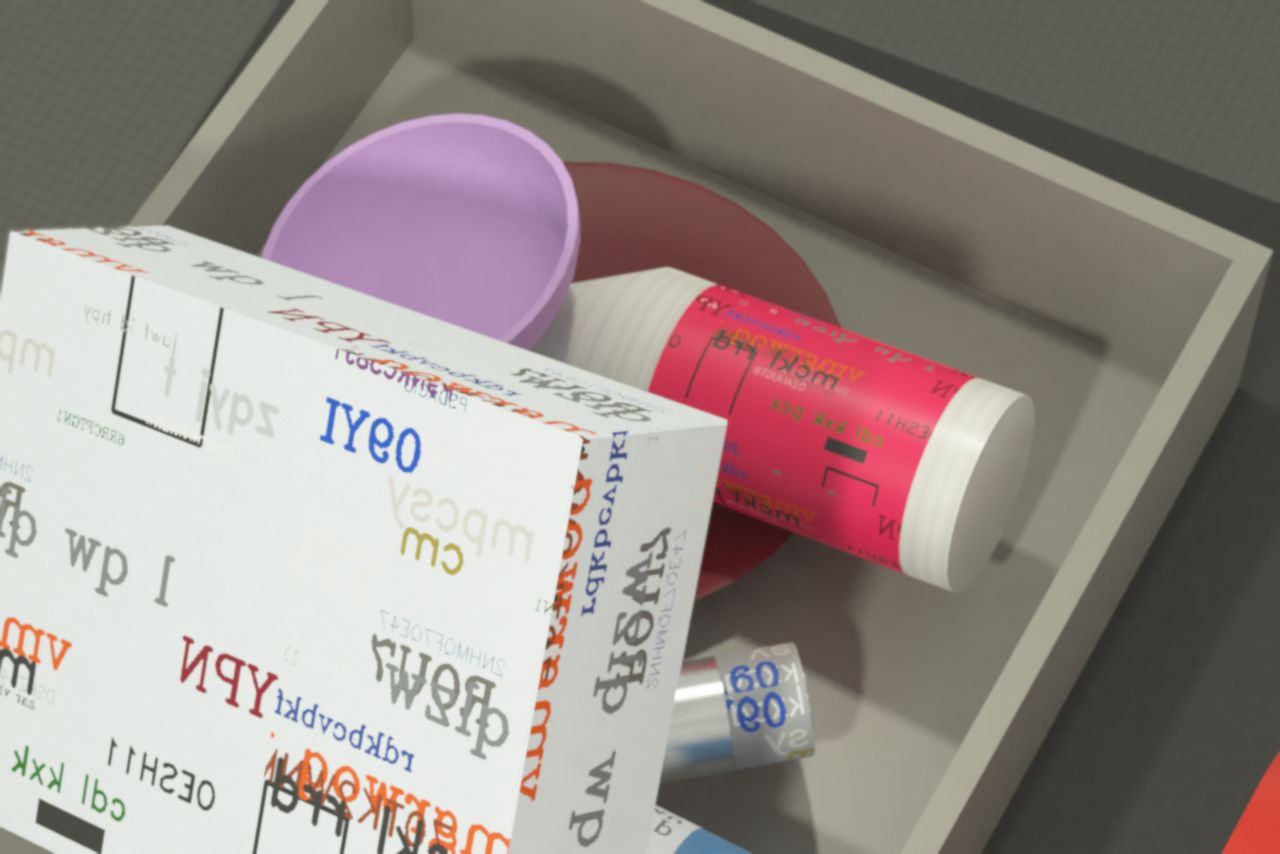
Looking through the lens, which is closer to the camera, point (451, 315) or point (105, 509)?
point (105, 509)

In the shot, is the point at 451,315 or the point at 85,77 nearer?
the point at 451,315

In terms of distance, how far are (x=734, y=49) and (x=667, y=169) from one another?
7.1cm

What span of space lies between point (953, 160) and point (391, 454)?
0.948 ft

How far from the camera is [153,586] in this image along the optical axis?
3.333 feet

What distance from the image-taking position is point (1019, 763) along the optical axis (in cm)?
113.2

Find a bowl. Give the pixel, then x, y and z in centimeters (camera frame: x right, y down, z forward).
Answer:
(442, 224), at (-5.9, -6.1, 118.4)

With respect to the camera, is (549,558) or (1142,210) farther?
(1142,210)

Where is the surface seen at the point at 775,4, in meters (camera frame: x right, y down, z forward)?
(0.083, -0.260, 2.423)

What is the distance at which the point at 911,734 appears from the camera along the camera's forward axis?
1156mm

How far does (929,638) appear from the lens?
3.847 feet

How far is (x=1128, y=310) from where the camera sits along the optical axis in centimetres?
120.5

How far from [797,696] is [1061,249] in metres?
0.18

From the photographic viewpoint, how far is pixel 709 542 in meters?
1.17

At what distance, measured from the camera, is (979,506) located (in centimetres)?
112.5

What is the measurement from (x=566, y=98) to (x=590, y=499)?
35.8cm

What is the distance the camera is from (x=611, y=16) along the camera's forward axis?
1221 mm

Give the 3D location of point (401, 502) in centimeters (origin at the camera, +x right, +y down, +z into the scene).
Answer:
(-5.8, 1.8, 96.1)
